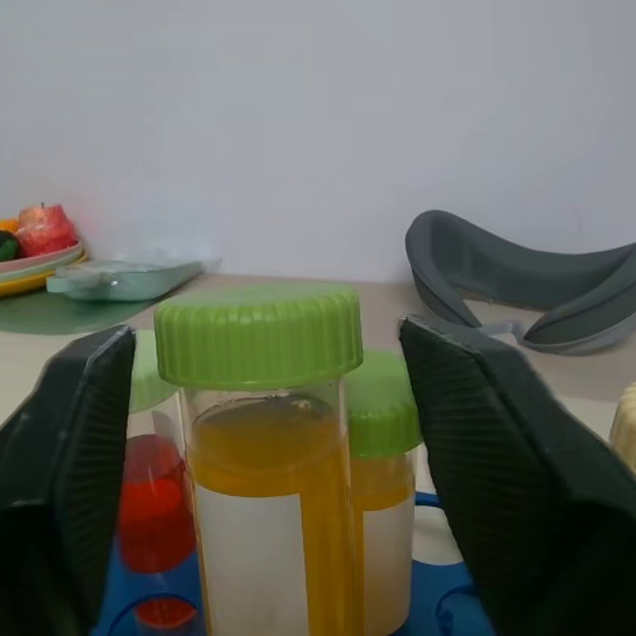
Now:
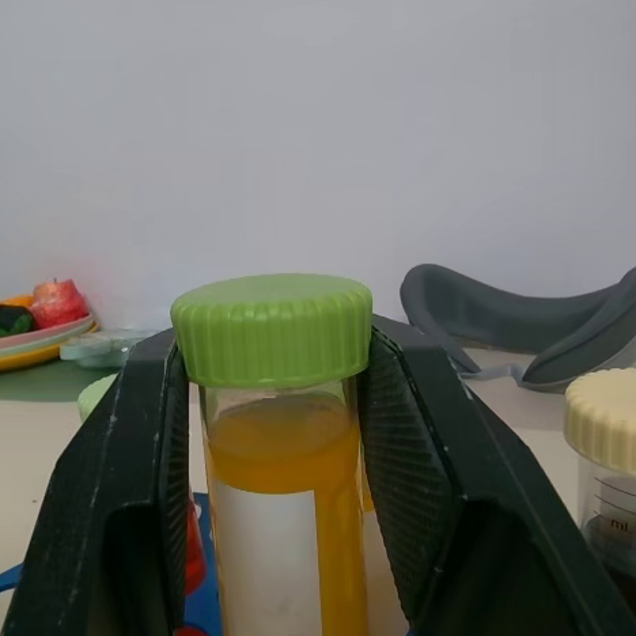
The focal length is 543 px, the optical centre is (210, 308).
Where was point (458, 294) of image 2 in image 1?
[466, 244]
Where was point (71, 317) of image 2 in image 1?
[59, 245]
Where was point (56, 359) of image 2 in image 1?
[42, 289]
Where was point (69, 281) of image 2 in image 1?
[58, 207]
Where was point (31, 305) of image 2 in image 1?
[17, 230]
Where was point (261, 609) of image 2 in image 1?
moved
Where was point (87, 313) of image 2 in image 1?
[76, 241]
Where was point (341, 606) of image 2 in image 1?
moved
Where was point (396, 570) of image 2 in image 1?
on the gripper
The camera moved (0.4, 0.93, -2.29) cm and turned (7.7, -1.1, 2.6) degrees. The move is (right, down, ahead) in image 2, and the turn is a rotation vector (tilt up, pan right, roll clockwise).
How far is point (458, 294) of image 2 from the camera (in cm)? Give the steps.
Same point in image 1: (466, 244)
Lens distortion: small
With the camera's turn undone = (466, 244) rotated by (-7.7, 1.1, -2.6) degrees = (475, 305)
Parallax in x = 475 - 458 = 17 px
Pixels from centre = 475 - 210 = 265 px
Depth = (focal length · move right - pixels from centre · move ahead) / parallax = (543 · 0.4 - 265 · (-2.29)) / 17 = (217.2 - (-606.85)) / 17 = 824.05 / 17 = 48.5 cm
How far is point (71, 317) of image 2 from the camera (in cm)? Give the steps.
Same point in image 1: (59, 245)
Lens distortion: small
With the camera's turn undone = (59, 245) rotated by (-7.7, 1.1, -2.6) degrees = (70, 325)
Parallax in y = 325 - 317 = 8 px, too small to triangulate
Estimated depth ≈ 73.4 cm
